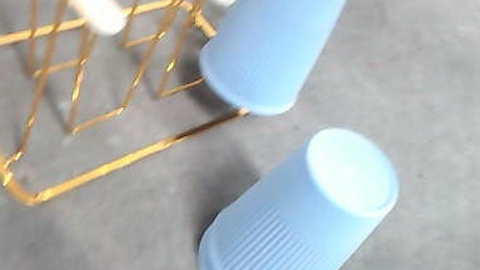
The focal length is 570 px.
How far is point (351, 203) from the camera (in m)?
0.288
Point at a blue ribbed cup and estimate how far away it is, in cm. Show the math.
Pixel: (274, 246)
Opposite edges: (256, 184), (339, 267)
Apparent size = √((339 − 256)² + (267 − 184)²) = 117 px
True size ≈ 6.7 cm
Depth = focal length × true size / apparent size = 570 × 6.7 / 117 = 32.6 cm
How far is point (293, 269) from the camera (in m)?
0.324
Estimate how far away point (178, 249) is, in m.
0.388
